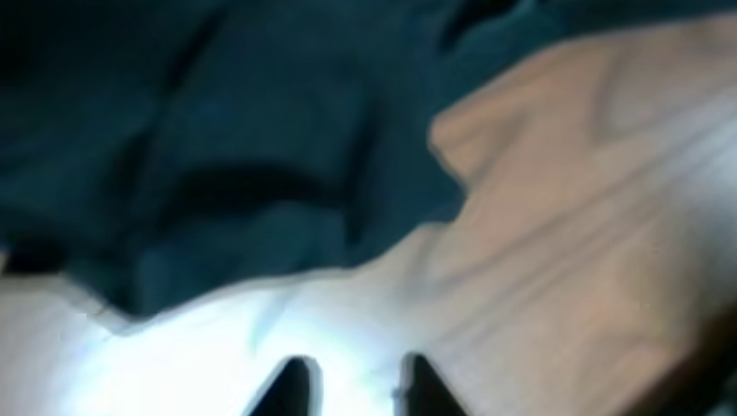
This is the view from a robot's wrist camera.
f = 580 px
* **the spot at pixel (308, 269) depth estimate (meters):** 0.26
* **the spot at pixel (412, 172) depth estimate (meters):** 0.27
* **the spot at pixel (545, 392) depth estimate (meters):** 0.33
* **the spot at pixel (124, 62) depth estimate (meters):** 0.22
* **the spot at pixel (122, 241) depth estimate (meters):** 0.23
